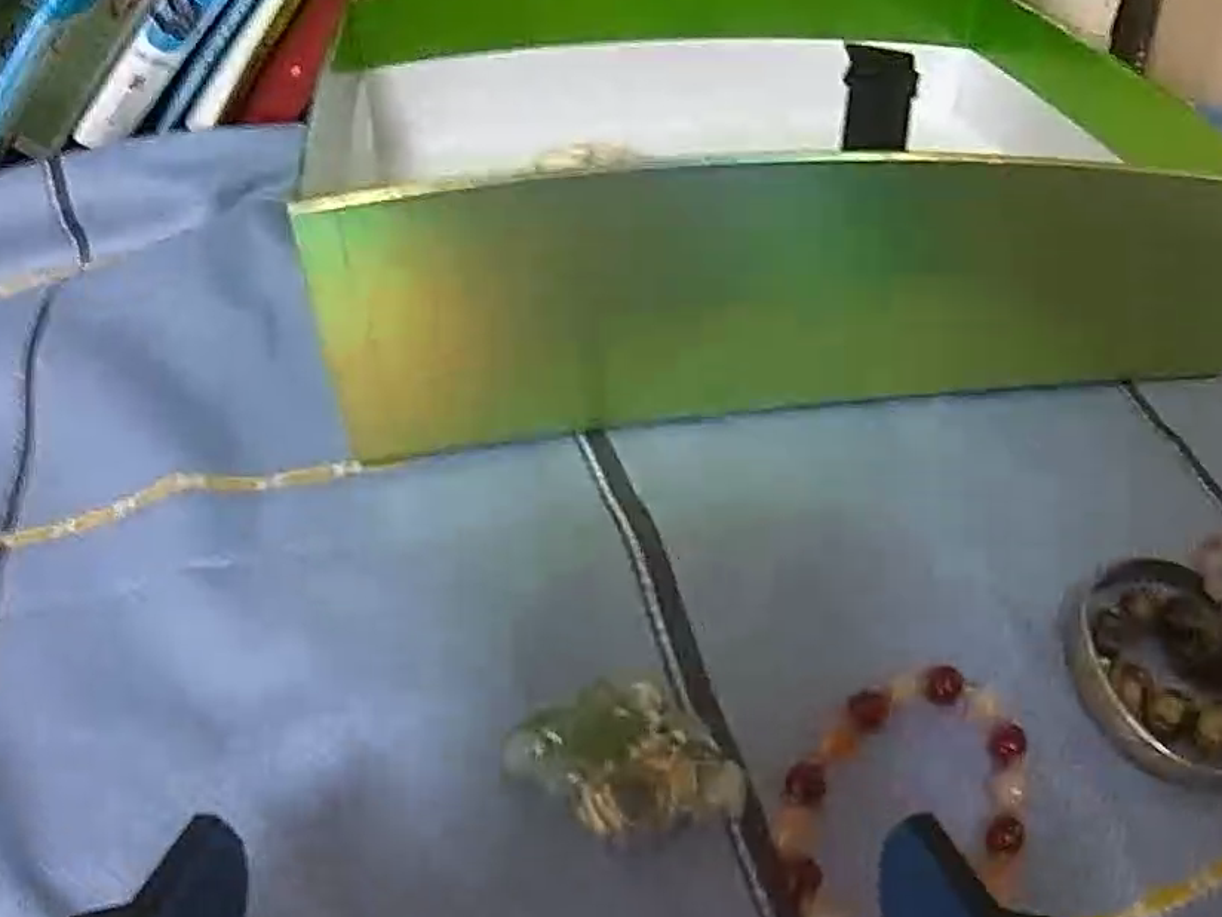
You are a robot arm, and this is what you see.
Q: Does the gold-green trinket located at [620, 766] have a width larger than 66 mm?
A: nope
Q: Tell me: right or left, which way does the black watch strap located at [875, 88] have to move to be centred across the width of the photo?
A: left
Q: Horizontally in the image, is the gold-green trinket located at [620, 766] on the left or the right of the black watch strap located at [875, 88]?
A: left
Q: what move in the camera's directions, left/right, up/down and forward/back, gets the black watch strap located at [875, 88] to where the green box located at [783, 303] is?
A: left by 34 mm / down by 70 mm / back by 11 mm
